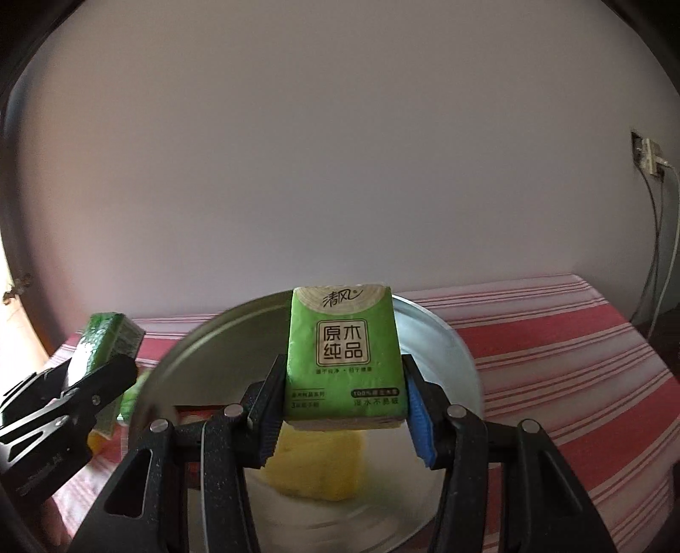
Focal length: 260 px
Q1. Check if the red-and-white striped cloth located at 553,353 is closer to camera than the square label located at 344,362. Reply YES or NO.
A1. NO

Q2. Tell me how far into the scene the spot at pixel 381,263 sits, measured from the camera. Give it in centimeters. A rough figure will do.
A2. That's 35 cm.

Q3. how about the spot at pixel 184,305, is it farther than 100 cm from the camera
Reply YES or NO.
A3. NO

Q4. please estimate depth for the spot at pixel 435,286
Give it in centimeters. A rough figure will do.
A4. About 36 cm from the camera.

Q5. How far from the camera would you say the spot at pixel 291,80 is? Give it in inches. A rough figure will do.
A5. Estimated at 9 in.

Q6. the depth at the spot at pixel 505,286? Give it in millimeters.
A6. Its depth is about 336 mm.

